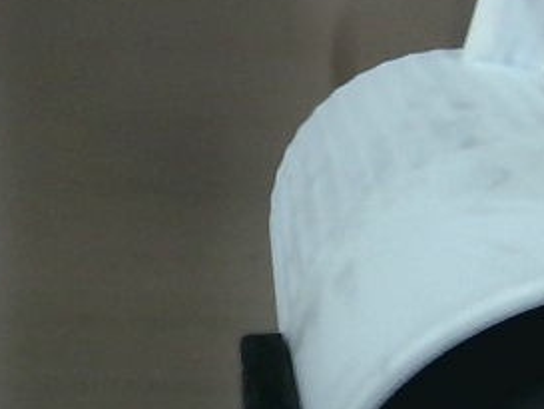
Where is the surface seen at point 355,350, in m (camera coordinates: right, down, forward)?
(0.011, 0.019, 0.129)

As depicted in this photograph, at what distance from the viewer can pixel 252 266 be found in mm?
276

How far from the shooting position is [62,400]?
0.954 ft

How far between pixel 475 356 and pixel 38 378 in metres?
0.144

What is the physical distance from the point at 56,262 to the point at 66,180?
0.026 metres

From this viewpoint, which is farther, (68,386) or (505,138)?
(68,386)

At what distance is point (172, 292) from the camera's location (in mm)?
278

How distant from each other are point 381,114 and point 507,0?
0.050 metres

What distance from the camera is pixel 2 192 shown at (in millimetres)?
267

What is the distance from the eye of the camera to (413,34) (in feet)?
0.830

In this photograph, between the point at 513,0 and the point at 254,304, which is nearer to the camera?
the point at 513,0

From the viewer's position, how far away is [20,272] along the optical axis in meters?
0.276

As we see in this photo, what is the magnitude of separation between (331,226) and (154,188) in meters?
0.120

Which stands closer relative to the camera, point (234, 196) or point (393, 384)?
point (393, 384)

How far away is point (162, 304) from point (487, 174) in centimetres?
15.3

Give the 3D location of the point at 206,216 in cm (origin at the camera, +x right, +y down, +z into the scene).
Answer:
(-1.9, 0.3, 27.0)

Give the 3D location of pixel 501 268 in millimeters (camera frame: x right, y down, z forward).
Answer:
(30, 8, 124)

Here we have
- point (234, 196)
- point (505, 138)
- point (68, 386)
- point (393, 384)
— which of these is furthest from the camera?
point (68, 386)

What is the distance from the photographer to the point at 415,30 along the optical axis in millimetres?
253

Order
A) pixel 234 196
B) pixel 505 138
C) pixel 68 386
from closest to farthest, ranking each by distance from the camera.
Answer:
pixel 505 138
pixel 234 196
pixel 68 386

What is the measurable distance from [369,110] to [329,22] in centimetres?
7.8

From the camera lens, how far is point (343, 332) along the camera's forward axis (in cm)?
13.4

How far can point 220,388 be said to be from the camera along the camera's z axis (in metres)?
0.290
